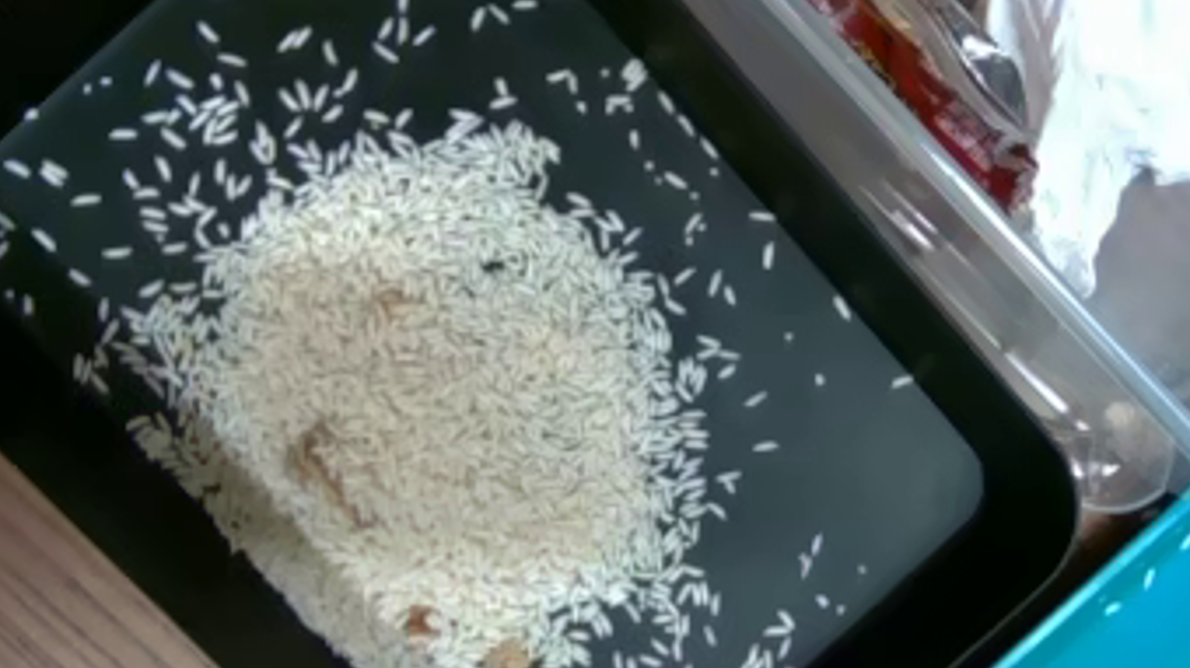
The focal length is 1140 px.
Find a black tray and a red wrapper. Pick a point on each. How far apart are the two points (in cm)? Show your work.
Black tray: at (8, 50), depth ~ 27.1 cm
Red wrapper: at (995, 162), depth ~ 27.3 cm
Offset in the image plane ~ 23.9 cm
Depth offset = 27.3 - 27.1 = 0.2 cm
Straight-line distance = sqrt(offset in the image plane**2 + depth offset**2) = sqrt(23.9**2 + 0.2**2) = 23.9 cm
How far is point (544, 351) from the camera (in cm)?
30.7
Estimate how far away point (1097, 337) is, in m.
0.241
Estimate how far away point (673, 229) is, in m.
0.306
